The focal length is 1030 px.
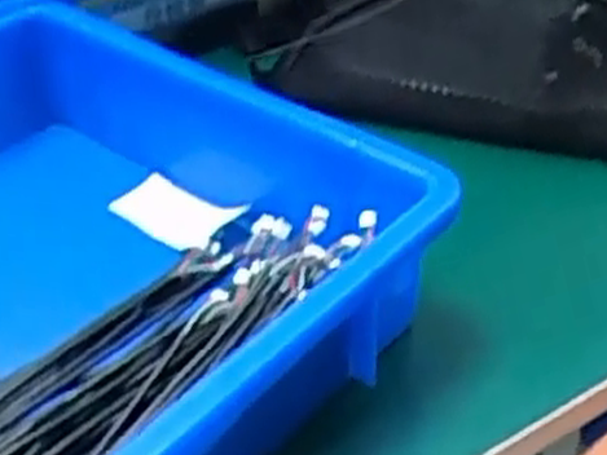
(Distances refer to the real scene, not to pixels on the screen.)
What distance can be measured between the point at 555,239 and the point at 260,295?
0.160 metres

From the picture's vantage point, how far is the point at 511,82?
0.561 m

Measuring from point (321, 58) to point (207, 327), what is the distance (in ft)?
0.706

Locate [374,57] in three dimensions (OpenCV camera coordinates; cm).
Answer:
(4.0, -9.6, 57.9)

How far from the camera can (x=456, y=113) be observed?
56.3 centimetres

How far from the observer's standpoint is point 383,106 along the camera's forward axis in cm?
58.4

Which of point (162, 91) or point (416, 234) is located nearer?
point (416, 234)

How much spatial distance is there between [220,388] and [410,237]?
9.9 centimetres

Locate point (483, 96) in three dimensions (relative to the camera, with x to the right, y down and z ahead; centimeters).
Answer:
(9.6, -7.0, 54.8)

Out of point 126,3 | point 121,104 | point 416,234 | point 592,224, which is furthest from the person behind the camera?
point 126,3

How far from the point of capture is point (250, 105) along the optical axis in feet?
1.570

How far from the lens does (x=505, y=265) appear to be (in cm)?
48.5

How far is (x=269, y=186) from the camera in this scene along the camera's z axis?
0.491 m

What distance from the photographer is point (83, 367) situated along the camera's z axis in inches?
16.82

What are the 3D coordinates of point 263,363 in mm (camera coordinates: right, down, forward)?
(-14, 46, 347)

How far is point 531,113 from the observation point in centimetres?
54.1

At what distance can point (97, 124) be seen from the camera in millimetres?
569

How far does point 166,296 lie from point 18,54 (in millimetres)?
199

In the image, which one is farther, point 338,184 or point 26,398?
point 338,184

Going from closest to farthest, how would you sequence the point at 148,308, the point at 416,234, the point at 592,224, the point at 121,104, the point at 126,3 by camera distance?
the point at 416,234
the point at 148,308
the point at 592,224
the point at 121,104
the point at 126,3

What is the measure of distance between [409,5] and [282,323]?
0.953 feet

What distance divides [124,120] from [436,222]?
218 mm
